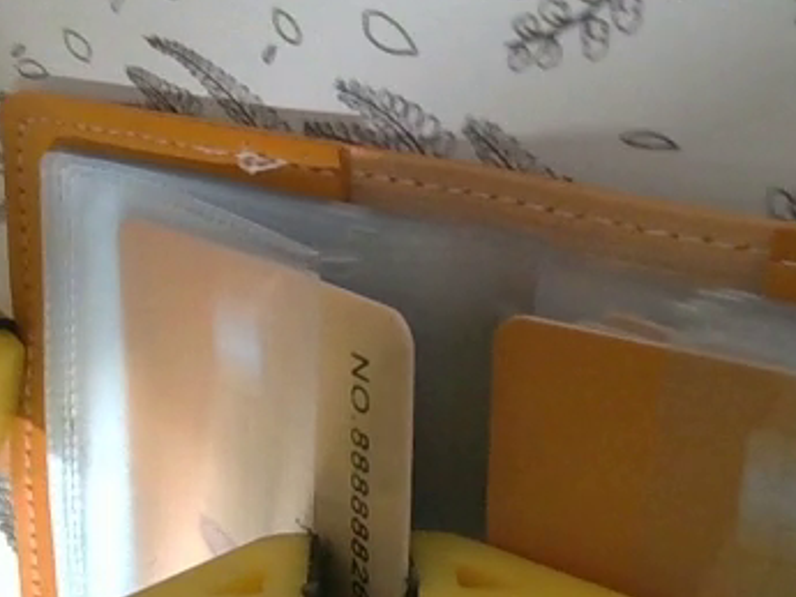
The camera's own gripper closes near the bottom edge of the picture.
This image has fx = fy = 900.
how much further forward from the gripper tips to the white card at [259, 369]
1.4 centimeters
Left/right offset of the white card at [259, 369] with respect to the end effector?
1.1 centimeters left
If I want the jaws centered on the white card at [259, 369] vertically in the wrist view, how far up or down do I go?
1.6 centimeters up
